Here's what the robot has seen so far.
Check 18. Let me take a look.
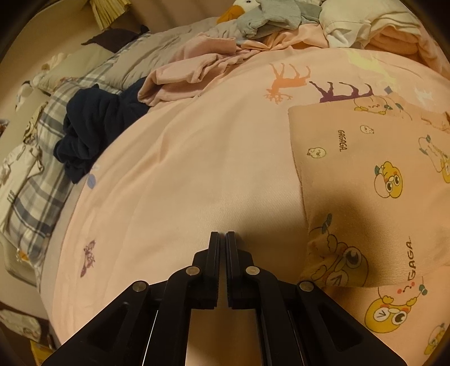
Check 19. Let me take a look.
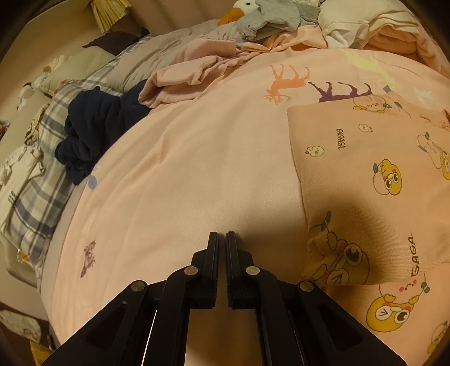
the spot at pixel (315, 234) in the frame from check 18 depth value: 0.079 m
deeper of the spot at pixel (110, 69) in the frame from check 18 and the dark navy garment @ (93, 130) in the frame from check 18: The spot at pixel (110, 69) in the frame from check 18
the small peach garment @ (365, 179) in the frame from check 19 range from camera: 0.070 m
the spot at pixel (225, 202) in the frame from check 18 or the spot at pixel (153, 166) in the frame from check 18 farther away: The spot at pixel (153, 166) in the frame from check 18
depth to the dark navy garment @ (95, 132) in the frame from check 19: 0.251 m
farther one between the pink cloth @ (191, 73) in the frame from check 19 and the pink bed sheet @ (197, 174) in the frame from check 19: The pink cloth
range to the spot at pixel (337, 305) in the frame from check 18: 0.047 m
